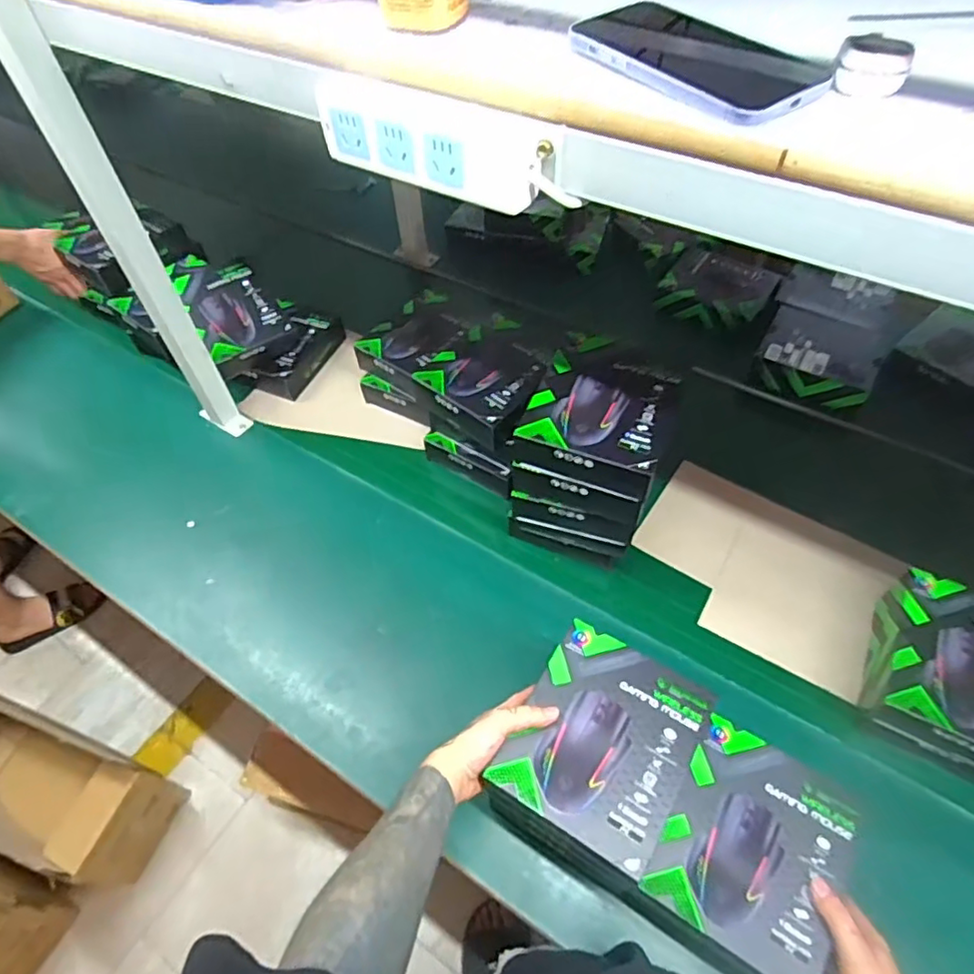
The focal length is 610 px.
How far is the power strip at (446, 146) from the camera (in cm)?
43.0
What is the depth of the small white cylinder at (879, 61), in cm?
35.5
